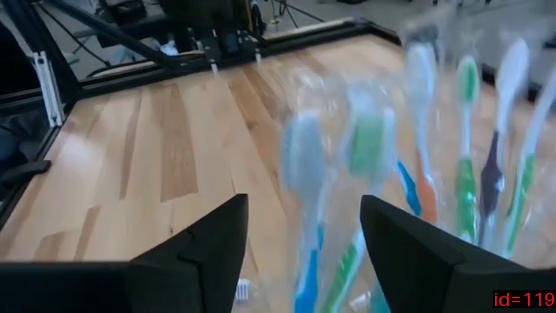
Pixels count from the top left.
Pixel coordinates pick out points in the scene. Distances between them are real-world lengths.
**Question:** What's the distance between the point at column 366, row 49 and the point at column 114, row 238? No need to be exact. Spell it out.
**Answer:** Sixty-three centimetres

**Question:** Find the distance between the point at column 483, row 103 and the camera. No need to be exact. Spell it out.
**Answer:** Forty-two centimetres

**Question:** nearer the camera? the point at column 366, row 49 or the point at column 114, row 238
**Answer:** The point at column 114, row 238

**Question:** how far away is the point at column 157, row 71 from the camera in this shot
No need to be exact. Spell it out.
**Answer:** Sixty-four centimetres

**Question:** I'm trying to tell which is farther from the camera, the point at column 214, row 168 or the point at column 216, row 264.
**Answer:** The point at column 214, row 168

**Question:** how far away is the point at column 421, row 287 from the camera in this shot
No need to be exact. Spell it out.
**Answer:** Seven centimetres

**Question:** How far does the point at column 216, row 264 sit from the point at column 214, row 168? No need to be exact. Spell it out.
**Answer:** Thirty-two centimetres

